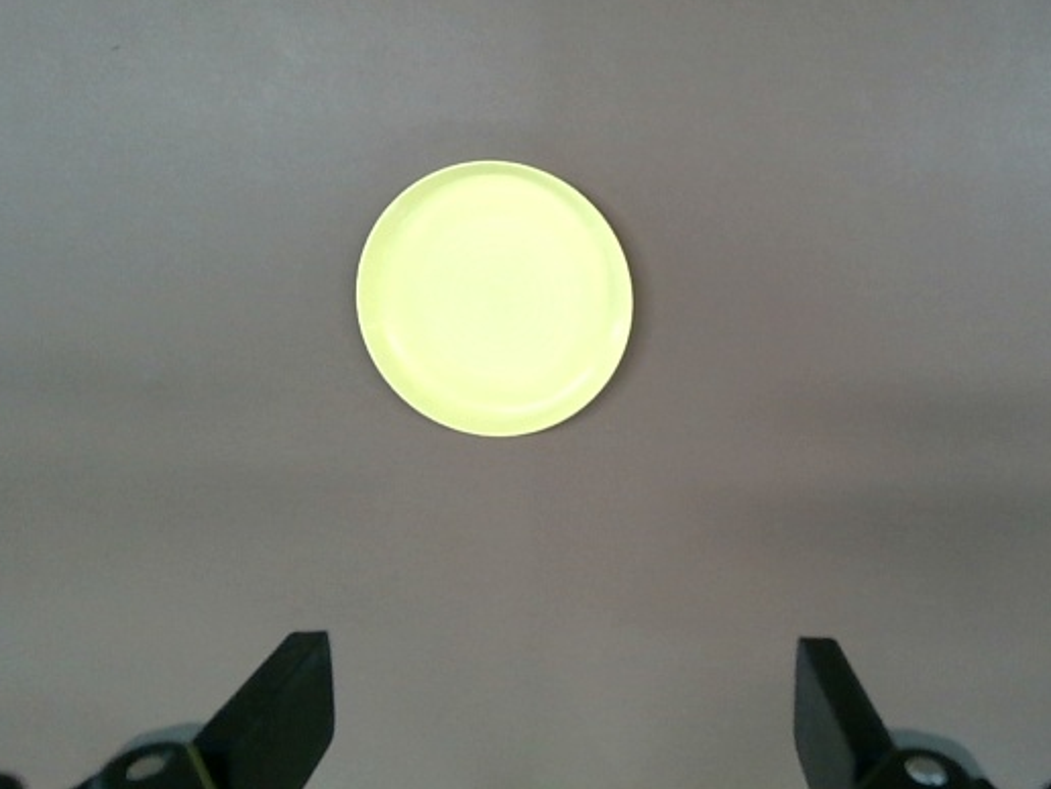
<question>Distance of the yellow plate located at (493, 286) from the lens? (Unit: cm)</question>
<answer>I'd say 54.0 cm.</answer>
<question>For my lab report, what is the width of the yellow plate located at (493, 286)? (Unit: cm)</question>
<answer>Approximately 18.5 cm.</answer>
